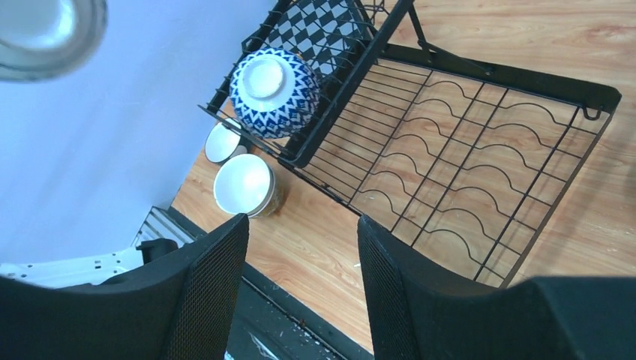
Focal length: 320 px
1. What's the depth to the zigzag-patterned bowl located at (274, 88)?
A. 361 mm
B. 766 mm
A
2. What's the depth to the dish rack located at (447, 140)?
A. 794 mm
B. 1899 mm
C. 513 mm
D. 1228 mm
C
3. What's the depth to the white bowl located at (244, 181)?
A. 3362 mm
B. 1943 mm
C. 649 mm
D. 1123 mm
C
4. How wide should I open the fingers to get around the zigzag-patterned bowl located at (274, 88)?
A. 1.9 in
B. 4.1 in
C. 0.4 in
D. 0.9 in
B
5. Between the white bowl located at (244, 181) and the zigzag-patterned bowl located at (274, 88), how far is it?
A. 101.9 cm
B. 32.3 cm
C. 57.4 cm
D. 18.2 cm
B
